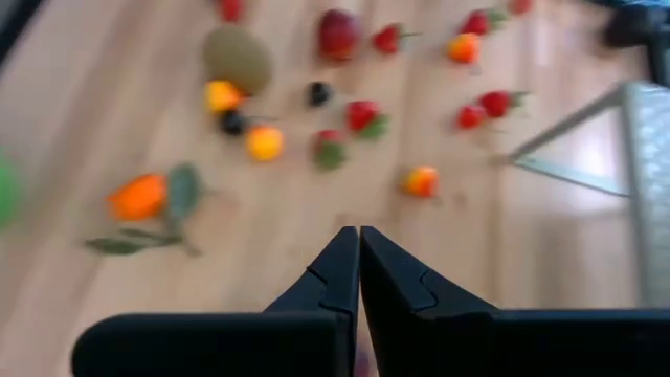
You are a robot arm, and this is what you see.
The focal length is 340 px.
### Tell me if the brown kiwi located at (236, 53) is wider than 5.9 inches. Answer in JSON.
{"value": false}

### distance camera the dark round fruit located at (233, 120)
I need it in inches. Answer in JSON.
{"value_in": 12.2}

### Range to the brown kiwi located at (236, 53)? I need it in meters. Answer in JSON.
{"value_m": 0.305}

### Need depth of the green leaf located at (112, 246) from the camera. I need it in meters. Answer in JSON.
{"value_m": 0.273}

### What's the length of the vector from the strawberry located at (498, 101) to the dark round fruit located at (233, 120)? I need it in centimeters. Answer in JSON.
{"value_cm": 28.8}

